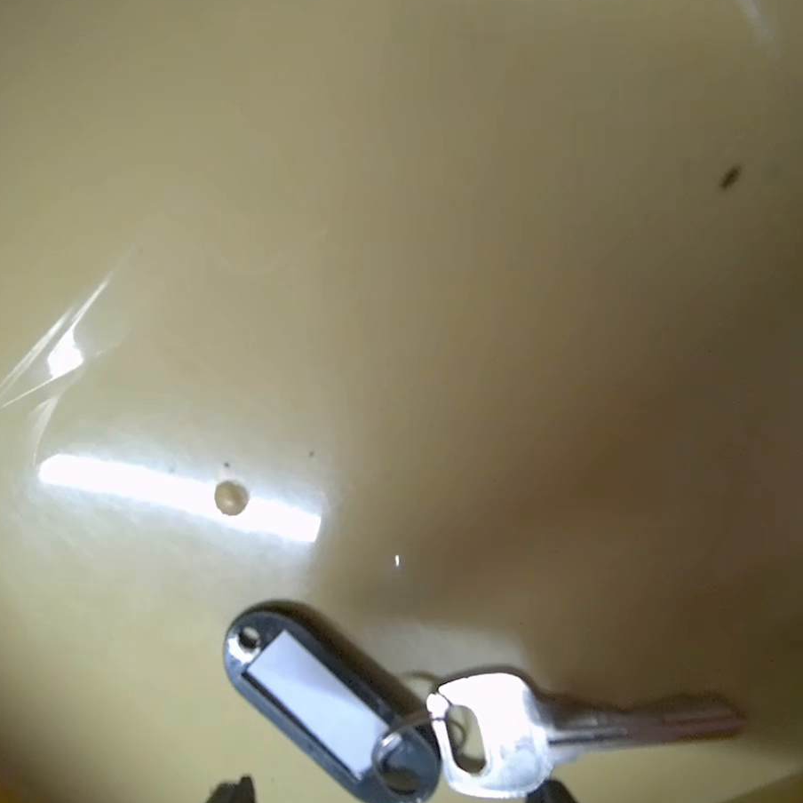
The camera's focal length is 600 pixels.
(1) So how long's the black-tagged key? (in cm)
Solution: Approx. 5.0 cm.
